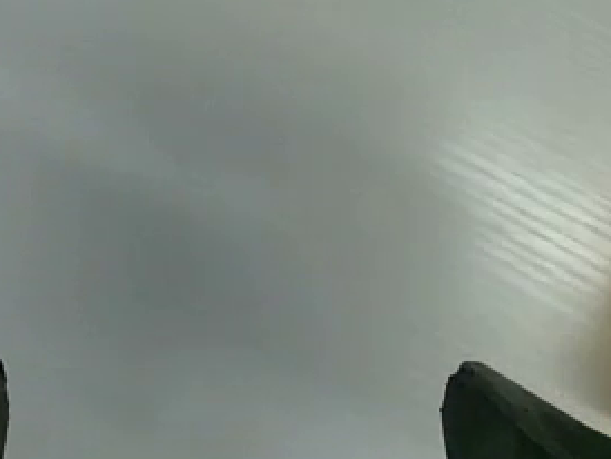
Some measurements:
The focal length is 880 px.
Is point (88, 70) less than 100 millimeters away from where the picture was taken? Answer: No
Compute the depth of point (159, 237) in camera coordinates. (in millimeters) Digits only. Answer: 308
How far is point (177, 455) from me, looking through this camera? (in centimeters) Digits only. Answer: 31.4
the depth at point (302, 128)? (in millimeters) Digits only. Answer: 299
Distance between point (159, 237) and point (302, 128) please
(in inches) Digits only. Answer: 2.5
